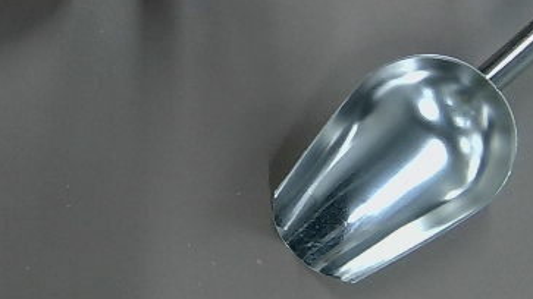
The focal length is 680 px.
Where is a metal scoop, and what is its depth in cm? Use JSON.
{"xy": [413, 156], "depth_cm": 40.1}
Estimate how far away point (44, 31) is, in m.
0.441
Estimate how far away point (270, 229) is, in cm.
41.9
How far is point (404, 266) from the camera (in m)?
0.415
